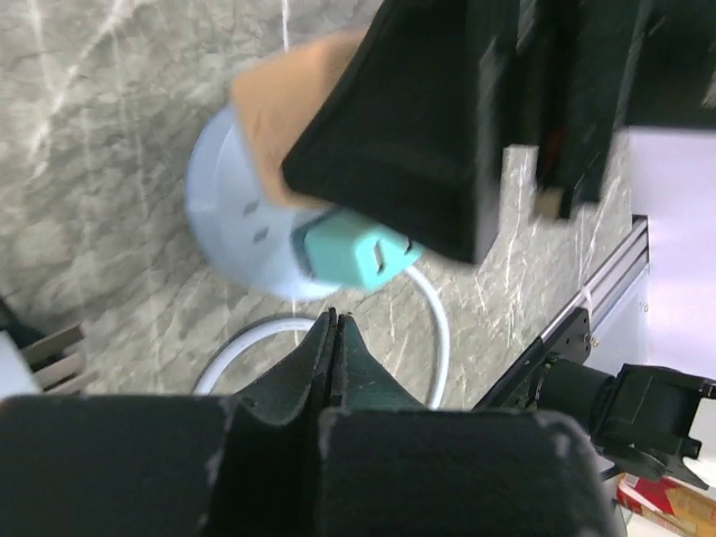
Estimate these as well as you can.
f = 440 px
Is the teal plug less than 1 in away from the gripper tips or not?
(A) No
(B) Yes

A

How much does the wrist need to advance for the fingertips to be even with the round pale-blue socket?
(A) 0.7 in
(B) 2.2 in
(C) 1.2 in

B

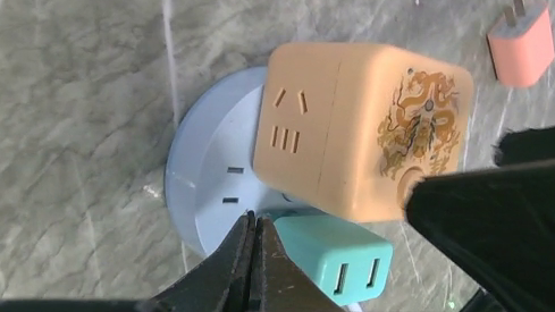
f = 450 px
Is the socket seen at 211,177 less than 1.8 in away from the gripper tips or not?
(A) No
(B) Yes

B

How much does the wrist need to advance for the fingertips to be even with the orange cube seen at 362,126?

0.6 in.

